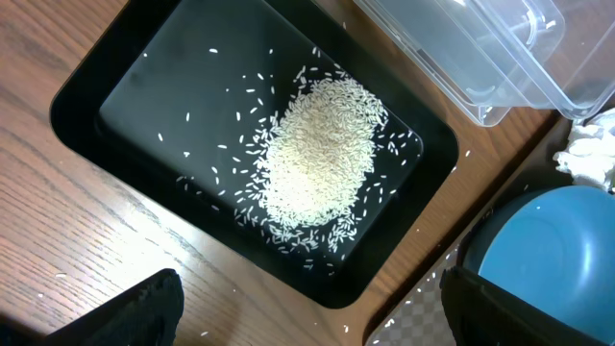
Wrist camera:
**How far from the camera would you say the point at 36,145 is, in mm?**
237 mm

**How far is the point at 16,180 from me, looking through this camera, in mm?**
238 mm

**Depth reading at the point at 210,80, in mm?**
255 mm

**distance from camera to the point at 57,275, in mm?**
254 mm

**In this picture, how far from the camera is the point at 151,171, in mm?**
255 mm

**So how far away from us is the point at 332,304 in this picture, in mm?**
274 mm

